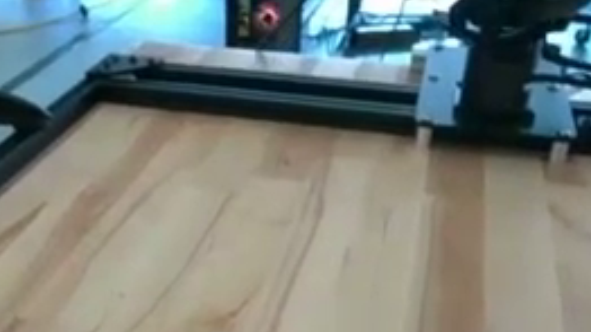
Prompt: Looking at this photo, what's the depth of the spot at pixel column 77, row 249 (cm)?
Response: 47.9 cm

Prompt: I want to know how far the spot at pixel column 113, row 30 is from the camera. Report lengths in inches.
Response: 138.4 in

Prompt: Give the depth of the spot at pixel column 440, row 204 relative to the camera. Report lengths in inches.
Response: 22.1 in

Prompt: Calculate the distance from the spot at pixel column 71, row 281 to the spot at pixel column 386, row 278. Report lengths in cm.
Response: 20.1 cm

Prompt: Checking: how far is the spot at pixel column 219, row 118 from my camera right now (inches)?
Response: 26.9 in

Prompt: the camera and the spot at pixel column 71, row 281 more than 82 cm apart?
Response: no

